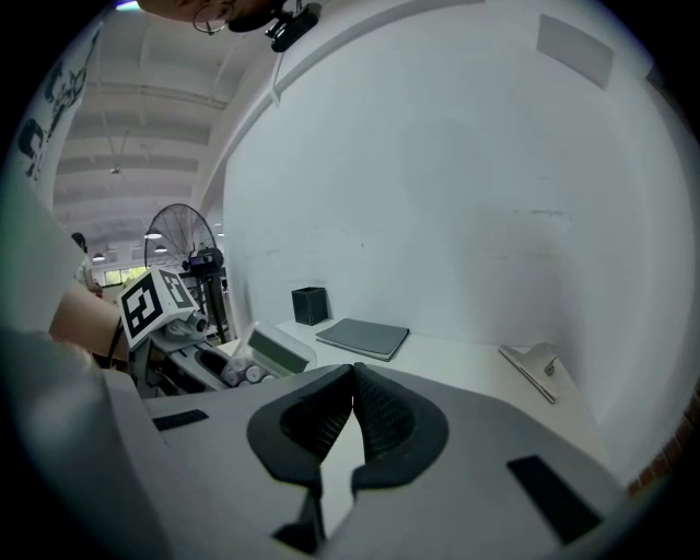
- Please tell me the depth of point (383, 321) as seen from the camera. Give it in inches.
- Looks like 19.3 in.
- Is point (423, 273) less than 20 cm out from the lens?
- no
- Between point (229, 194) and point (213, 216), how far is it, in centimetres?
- It comes to 198.1 cm.
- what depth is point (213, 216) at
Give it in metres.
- Maybe 2.460 m.
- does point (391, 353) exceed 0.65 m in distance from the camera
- no
